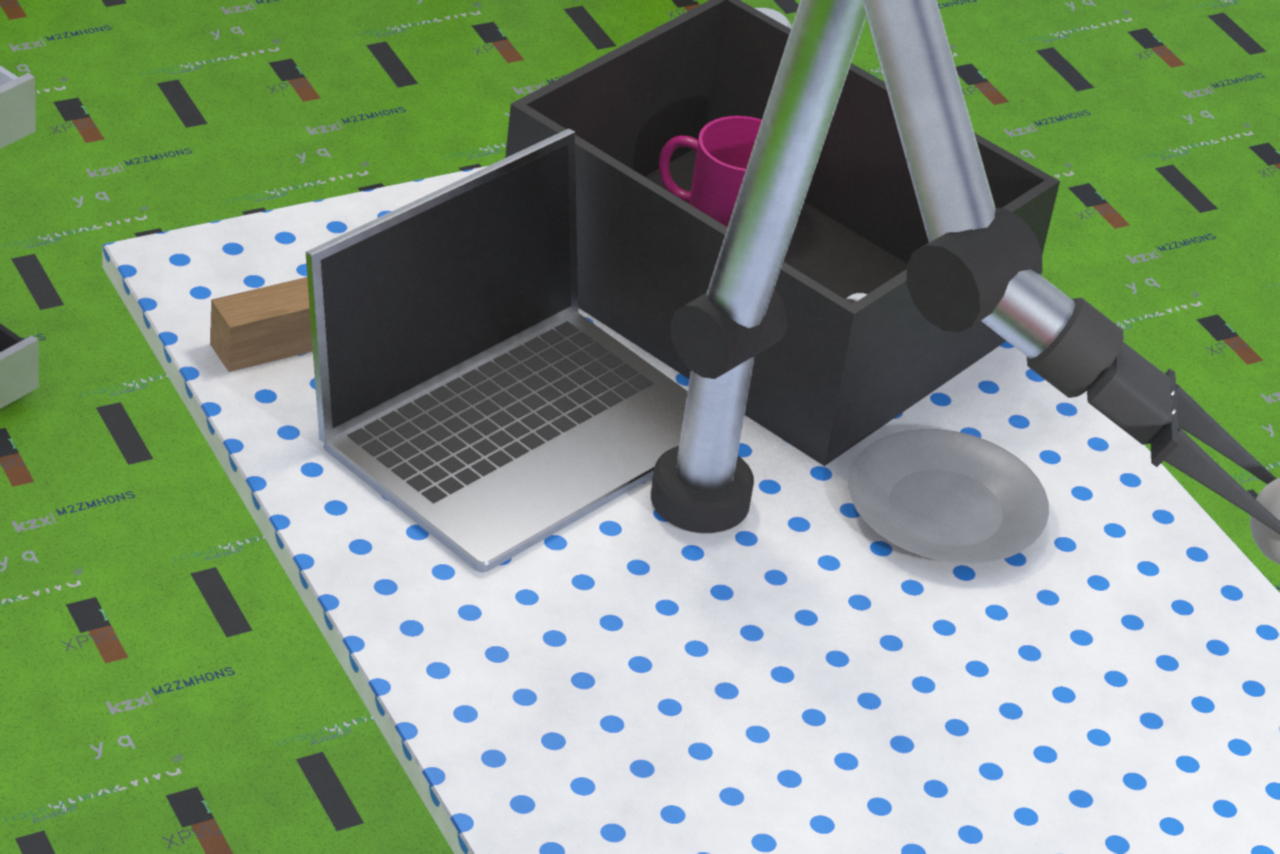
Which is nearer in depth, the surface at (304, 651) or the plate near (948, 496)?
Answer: plate near (948, 496)
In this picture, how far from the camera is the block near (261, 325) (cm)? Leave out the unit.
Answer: 276
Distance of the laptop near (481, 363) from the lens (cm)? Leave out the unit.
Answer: 280
